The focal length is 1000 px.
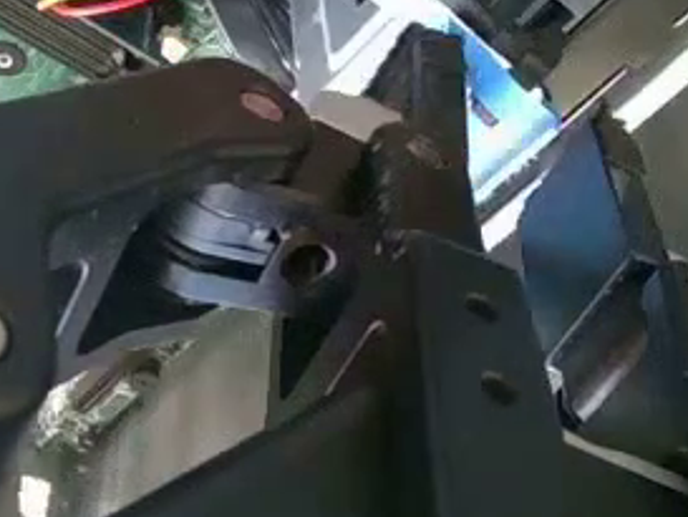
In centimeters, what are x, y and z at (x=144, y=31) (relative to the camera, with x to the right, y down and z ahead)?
(-5.5, -6.4, 28.1)

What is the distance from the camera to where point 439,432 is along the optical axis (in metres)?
0.074

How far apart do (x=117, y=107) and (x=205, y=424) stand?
279mm

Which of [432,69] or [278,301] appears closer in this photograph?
[278,301]

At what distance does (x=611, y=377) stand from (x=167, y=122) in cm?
5.6

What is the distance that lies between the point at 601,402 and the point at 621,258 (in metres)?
0.018

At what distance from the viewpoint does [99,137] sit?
0.307 ft

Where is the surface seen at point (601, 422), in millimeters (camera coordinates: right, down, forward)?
(29, 18, 111)

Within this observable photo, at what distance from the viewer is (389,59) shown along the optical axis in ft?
0.503

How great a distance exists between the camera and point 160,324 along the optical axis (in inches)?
4.13

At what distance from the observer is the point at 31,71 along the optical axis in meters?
0.312

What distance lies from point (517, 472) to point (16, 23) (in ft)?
0.843

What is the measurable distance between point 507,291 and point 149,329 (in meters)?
0.037

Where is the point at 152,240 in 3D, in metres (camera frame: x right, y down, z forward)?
(-0.019, -0.002, 0.102)

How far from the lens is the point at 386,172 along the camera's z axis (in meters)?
0.111

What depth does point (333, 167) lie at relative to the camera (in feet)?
0.371

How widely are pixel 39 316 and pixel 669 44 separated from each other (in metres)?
0.122

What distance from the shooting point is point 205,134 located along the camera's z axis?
0.100 meters

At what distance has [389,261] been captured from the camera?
9.7cm
